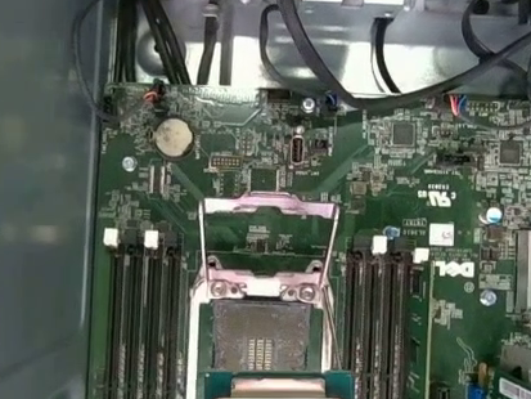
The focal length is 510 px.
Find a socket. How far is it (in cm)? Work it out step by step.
Position in the image: (257, 334)
Edges: (212, 335), (311, 335)
Apparent size = 311 - 212 = 99 px
Actual size ≈ 5.2 cm
Depth = focal length × actual size / apparent size = 510 × 5.2 / 99 = 26.8 cm
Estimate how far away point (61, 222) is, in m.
0.231
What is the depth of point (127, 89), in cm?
27.6
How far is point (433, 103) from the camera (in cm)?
27.5
